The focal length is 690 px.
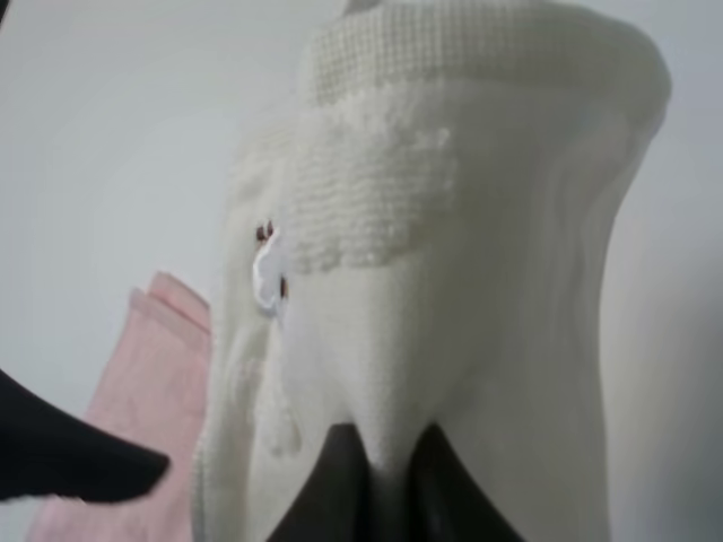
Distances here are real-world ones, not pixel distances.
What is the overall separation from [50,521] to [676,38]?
0.435 metres

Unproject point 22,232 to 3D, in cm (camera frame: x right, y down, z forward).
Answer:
(-25.4, -3.1, 51.5)

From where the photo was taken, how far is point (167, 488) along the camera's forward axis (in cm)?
38.4

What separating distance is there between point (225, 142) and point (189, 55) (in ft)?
0.238

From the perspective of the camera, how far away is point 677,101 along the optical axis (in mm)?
276

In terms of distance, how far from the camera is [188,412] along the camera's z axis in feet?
1.281

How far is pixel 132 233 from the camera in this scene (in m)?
0.444

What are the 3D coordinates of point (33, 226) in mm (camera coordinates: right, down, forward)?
(-242, -35, 507)

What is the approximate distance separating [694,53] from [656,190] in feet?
0.183

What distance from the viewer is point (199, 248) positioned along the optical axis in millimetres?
410

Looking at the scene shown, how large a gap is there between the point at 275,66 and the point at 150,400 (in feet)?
0.687

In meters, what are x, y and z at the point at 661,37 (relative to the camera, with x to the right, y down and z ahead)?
(0.121, -0.096, 0.283)

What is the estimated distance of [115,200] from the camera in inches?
18.00

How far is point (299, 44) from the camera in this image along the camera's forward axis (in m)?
0.397

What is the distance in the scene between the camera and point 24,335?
49.1cm

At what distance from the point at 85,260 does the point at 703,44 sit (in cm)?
38.4

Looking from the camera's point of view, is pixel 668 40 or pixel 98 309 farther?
pixel 98 309

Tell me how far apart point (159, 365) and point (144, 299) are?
0.146ft

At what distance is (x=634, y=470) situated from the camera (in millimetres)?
263

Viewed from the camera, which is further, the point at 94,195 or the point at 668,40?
the point at 94,195

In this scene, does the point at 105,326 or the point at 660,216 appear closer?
the point at 660,216
